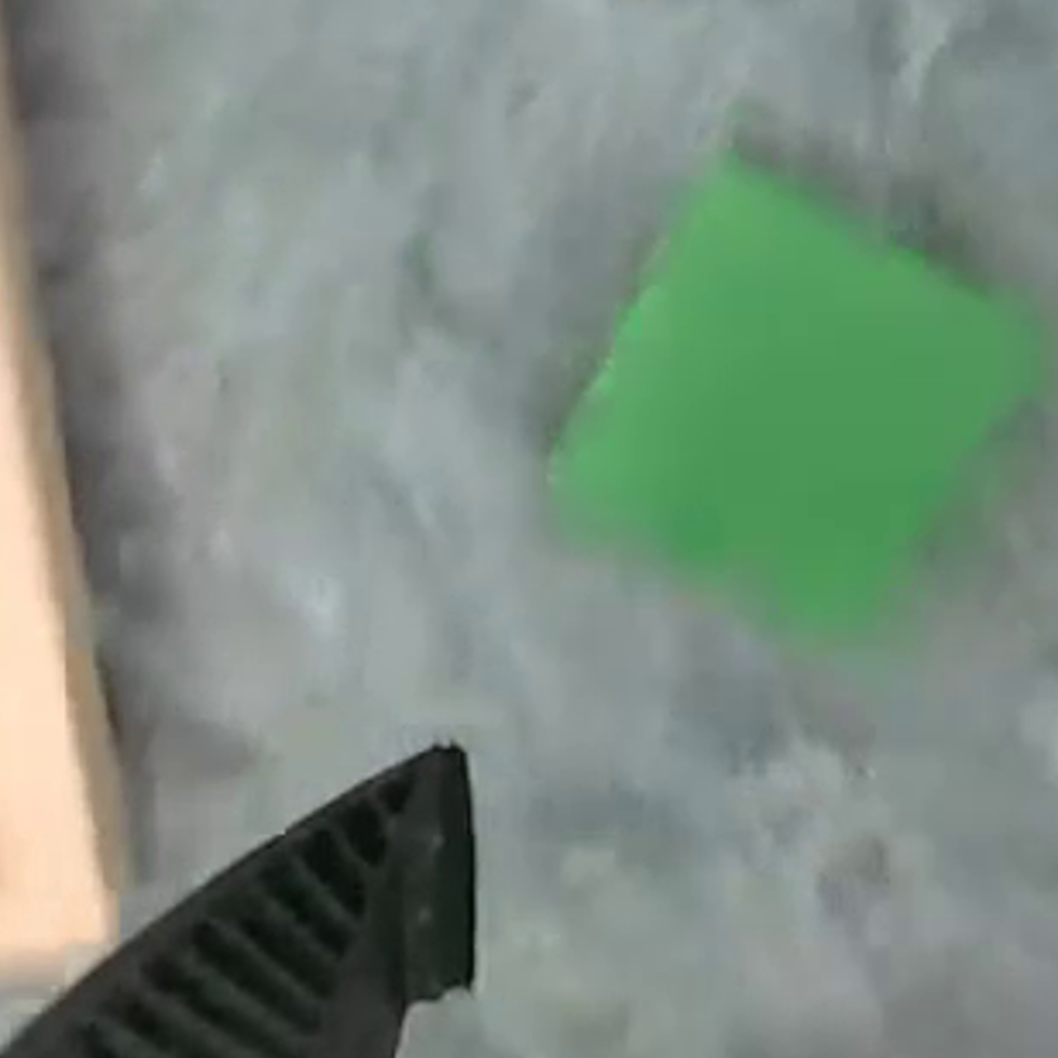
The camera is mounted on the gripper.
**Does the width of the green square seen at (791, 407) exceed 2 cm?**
yes

